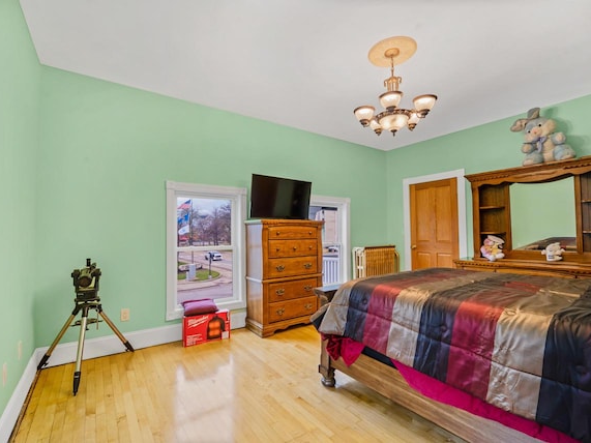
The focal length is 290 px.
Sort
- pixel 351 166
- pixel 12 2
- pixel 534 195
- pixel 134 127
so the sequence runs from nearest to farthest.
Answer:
pixel 12 2
pixel 134 127
pixel 534 195
pixel 351 166

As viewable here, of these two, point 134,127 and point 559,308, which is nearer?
point 559,308

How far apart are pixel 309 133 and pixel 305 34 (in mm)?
2161

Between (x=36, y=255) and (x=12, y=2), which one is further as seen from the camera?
(x=36, y=255)

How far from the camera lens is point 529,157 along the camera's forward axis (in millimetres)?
3620

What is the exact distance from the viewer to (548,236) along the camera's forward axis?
3656 millimetres

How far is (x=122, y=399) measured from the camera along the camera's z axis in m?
2.00

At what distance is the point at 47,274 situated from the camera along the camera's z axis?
97.5 inches

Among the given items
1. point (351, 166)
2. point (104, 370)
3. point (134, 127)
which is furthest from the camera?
point (351, 166)

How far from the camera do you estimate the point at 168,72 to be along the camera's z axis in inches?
107

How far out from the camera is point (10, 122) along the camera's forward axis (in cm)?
175

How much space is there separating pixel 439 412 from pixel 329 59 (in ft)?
8.96

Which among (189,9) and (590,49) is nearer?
(189,9)

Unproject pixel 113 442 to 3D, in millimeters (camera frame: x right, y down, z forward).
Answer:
(-1042, 1260, 1583)

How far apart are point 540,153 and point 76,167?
515cm

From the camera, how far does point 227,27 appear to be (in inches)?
84.4

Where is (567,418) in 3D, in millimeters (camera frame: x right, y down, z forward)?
(1040, 756, 1137)

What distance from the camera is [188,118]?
3.28 meters

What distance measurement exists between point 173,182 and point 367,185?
337cm

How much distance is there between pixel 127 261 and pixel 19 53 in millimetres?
1854

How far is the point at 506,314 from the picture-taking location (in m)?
1.39

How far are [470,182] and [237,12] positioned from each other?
3810 millimetres

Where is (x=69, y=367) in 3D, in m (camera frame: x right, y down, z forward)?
(-2.00, 1.30, 2.44)
